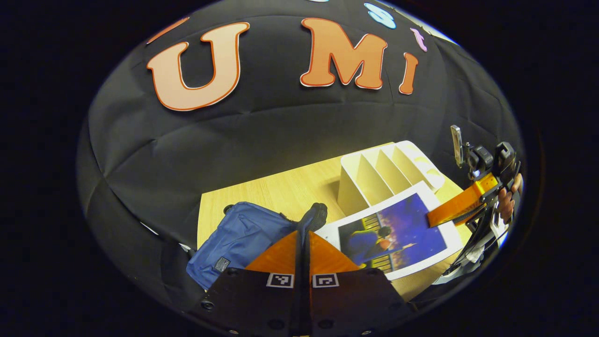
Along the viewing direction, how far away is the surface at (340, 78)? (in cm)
About 39.1 cm from the camera.
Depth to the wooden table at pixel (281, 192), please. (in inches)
It's roughly 23.2 in from the lens.
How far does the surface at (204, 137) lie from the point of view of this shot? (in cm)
Depth: 42.0 cm.
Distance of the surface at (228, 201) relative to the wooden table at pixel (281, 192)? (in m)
~0.232 m
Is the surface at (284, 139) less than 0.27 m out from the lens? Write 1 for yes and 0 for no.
0
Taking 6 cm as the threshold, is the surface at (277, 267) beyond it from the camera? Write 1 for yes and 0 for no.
1
